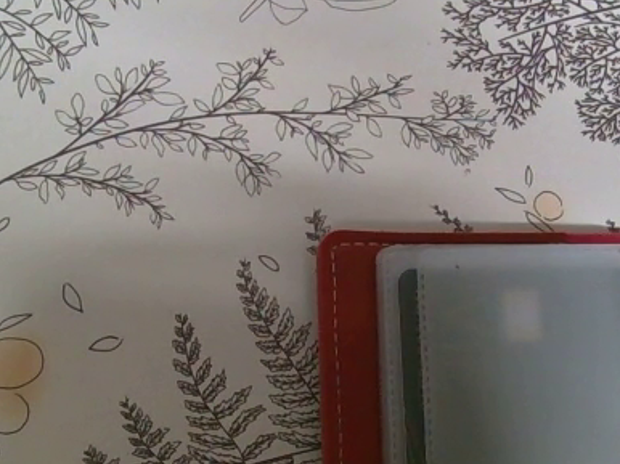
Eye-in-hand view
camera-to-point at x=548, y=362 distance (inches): 5.3
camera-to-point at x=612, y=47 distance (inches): 6.3
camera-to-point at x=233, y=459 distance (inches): 5.1
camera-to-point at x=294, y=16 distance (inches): 6.0
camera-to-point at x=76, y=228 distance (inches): 5.4
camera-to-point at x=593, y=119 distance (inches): 6.1
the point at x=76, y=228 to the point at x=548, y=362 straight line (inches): 4.2
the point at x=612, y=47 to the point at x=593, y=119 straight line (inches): 0.8
